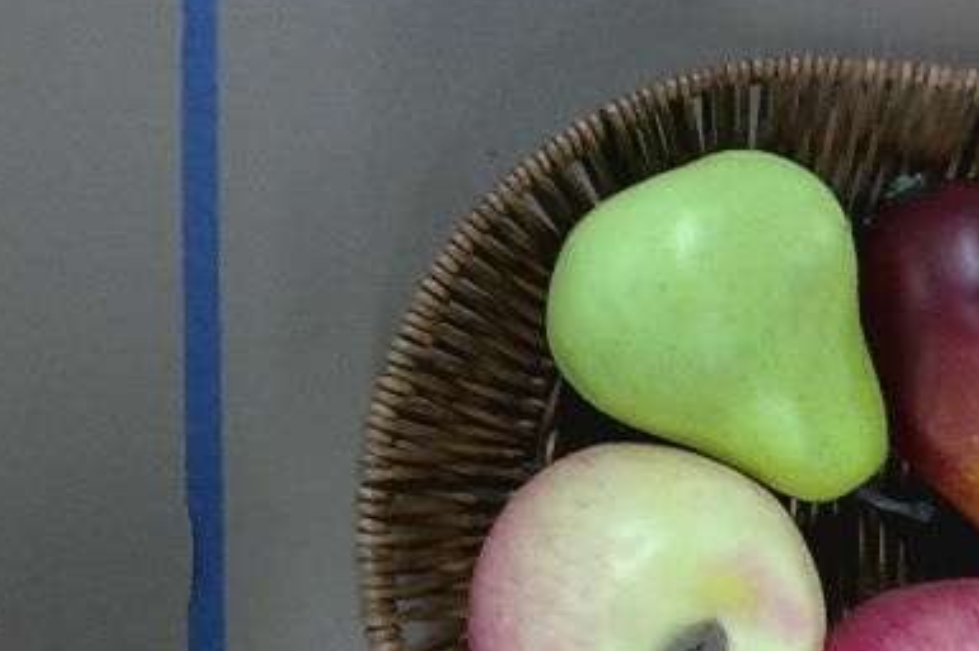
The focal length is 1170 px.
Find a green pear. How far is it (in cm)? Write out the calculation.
Location: (703, 288)
Endpoints: (558, 365), (858, 309)
Size in the image = √((858 − 558)² + (365 − 309)²) = 305 px
Real size ≈ 7.2 cm
Depth = focal length × real size / size in the image = 1170 × 7.2 / 305 = 27.6 cm
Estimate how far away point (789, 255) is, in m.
0.264
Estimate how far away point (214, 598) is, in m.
0.323
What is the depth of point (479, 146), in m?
0.335
